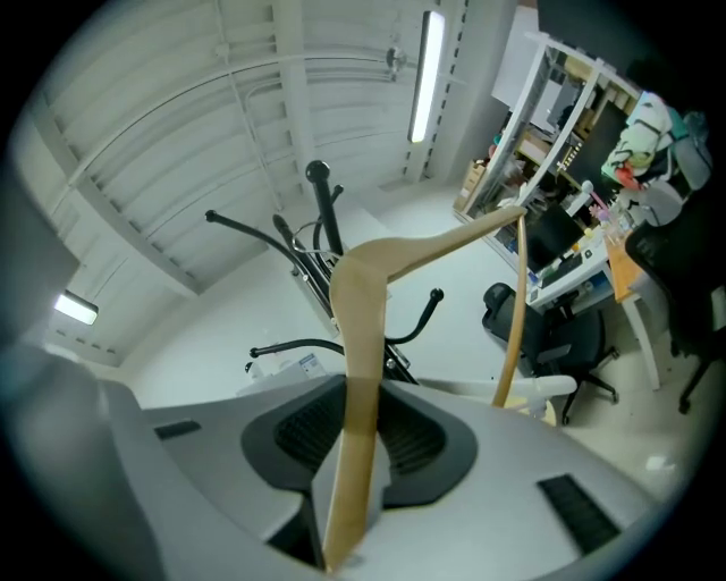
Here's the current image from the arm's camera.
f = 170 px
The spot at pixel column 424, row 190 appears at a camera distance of 2.13 metres.
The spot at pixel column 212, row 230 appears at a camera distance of 1.23 metres.
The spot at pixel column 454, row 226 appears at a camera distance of 1.80 metres.
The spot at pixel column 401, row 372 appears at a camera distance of 0.22 metres.
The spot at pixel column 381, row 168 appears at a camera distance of 1.94 metres.
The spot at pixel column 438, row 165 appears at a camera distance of 2.19 metres.
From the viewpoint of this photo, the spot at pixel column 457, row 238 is 0.14 metres away.
